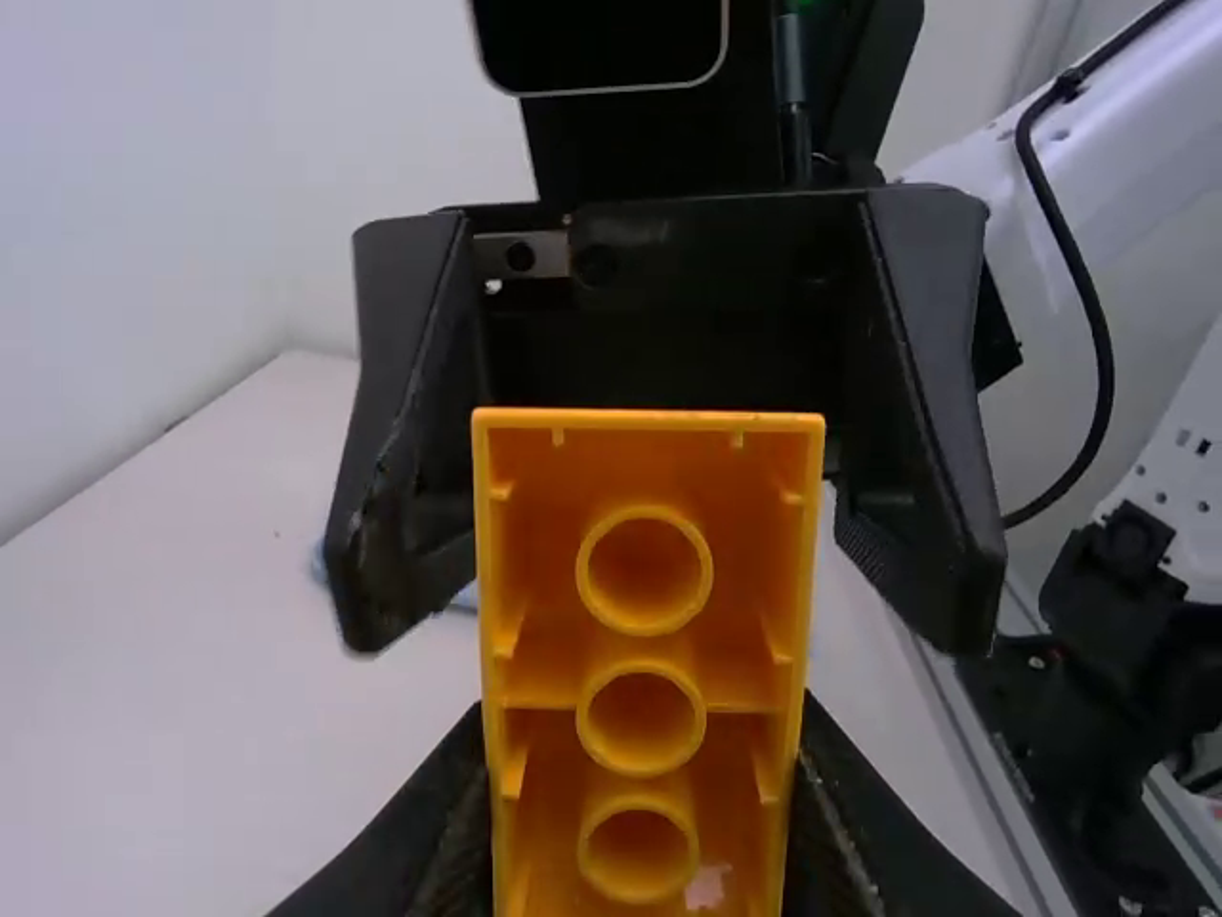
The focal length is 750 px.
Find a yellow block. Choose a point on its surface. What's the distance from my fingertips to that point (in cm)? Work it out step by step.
Where the fingertips would meet: at (631, 736), depth ~ 9.5 cm
Yellow block: at (646, 535), depth ~ 8.3 cm
Forward = object depth - fingertip depth = 8.3 - 9.5 = -1.2 cm
Right of the fingertips ~ 0.2 cm
Down from the fingertips ~ -2.7 cm
Distance = sqrt(forward**2 + right**2 + down**2) = sqrt((-1.2)**2 + 0.2**2 + (-2.7)**2) = 3.0 cm
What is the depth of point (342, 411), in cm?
79.6
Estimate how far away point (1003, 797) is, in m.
0.450
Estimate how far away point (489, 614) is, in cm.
7.6
